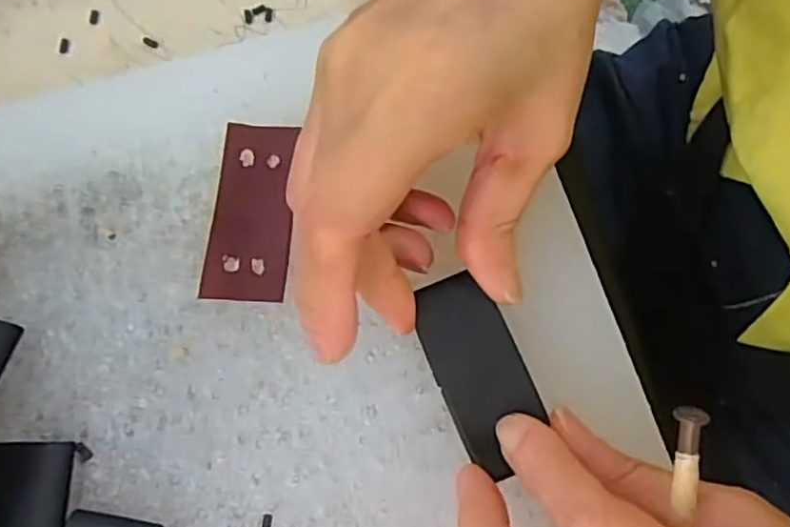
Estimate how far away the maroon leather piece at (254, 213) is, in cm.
22.1
